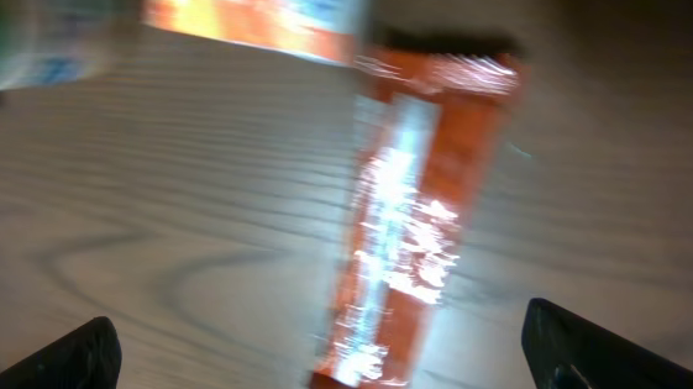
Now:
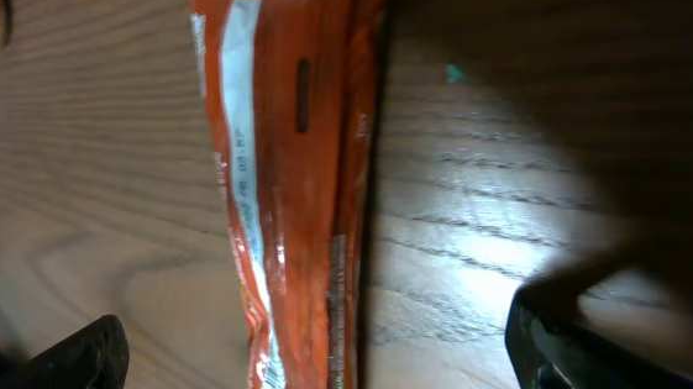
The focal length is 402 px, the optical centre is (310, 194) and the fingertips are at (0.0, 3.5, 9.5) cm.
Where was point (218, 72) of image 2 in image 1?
[390, 139]
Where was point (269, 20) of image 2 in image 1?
[447, 120]
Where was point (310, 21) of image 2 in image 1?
[477, 125]
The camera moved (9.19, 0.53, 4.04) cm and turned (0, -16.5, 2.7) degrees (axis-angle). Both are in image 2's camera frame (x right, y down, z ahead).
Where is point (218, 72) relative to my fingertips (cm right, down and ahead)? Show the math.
Same point in image 1: (390, 139)
Lens distortion: small
Corrected for the turn = (390, 139) rotated by (0, 16.5, -2.7) degrees = (518, 126)
Parallax in x = 518 - 218 = 300 px
Pixels from centre = 518 - 310 = 208 px
Depth = (focal length * move right - pixels from centre * move ahead) / parallax = (402 * 9.19 - 208 * 4.04) / 300 = (3694.38 - 840.32) / 300 = 2854.06 / 300 = 9.5 cm
Right of the camera = (x - centre x) * depth / focal length = (218 - 310) * 9.5 / 402 = -2.2 cm
Down from the camera = (y - centre y) * depth / focal length = (72 - 194) * 9.5 / 402 = -2.9 cm
Offset = (right, down, depth) - fingertips = (-2.2, -2.9, 9.5) - (0.0, 3.5, 9.5) = (-2.2, -6.4, 0.0) cm
Between the fingers? no
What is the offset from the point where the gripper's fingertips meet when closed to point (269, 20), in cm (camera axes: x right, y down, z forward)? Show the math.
Same point in image 1: (447, 120)
Lens distortion: small
Corrected for the turn = (447, 120) rotated by (0, 16.5, -2.7) degrees = (590, 98)
Parallax in x = 590 - 269 = 321 px
Pixels from centre = 590 - 310 = 280 px
Depth = (focal length * move right - pixels from centre * move ahead) / parallax = (402 * 9.19 - 280 * 4.04) / 321 = (3694.38 - 1131.2) / 321 = 2563.18 / 321 = 8.0 cm
Right of the camera = (x - centre x) * depth / focal length = (269 - 310) * 8.0 / 402 = -0.8 cm
Down from the camera = (y - centre y) * depth / focal length = (20 - 194) * 8.0 / 402 = -3.5 cm
Offset = (right, down, depth) - fingertips = (-0.8, -3.5, 8.0) - (0.0, 3.5, 9.5) = (-0.8, -7.0, -1.5) cm
Between the fingers? no
